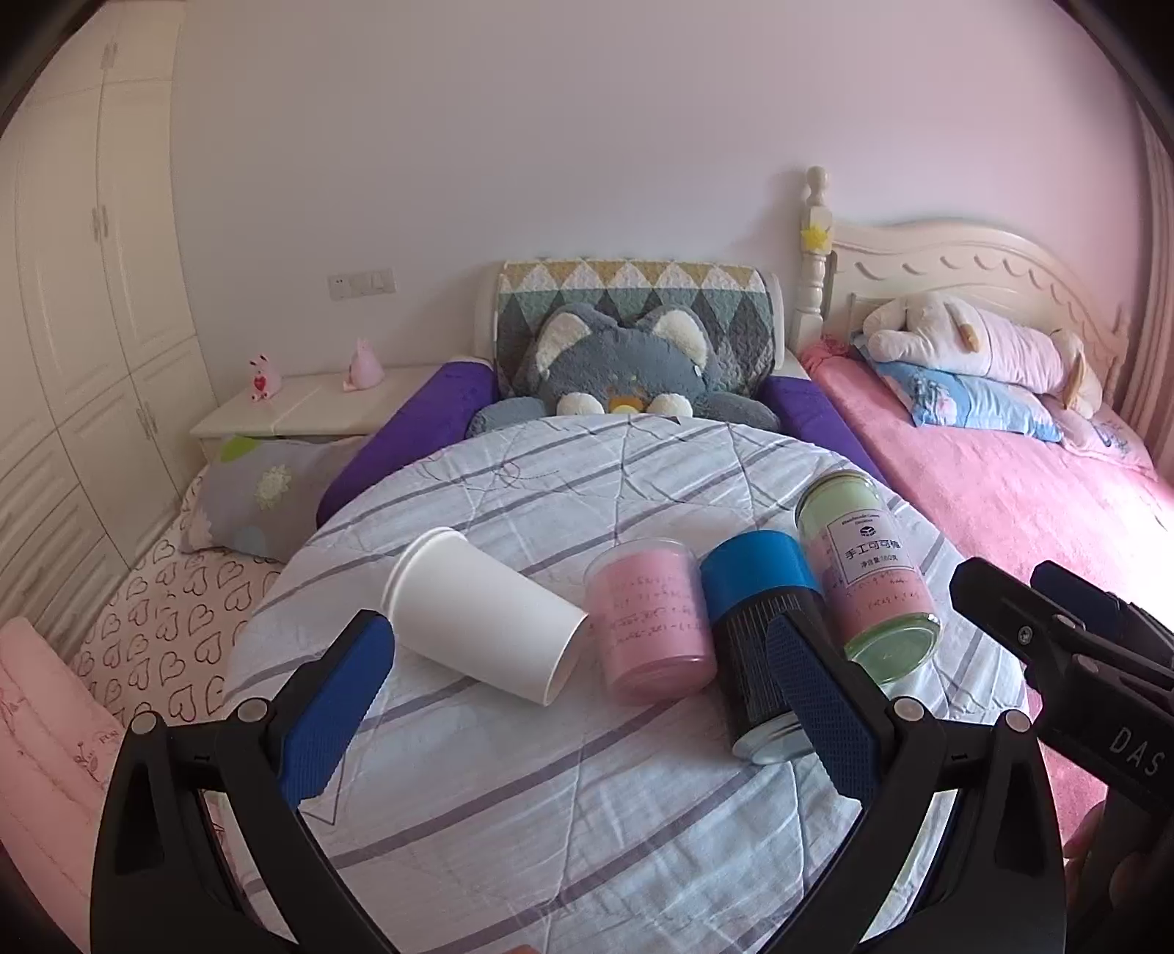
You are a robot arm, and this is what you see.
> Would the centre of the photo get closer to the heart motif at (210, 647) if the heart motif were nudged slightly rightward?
yes
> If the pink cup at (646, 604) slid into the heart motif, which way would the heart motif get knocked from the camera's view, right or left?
left
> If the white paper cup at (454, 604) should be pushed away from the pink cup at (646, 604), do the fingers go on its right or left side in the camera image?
right
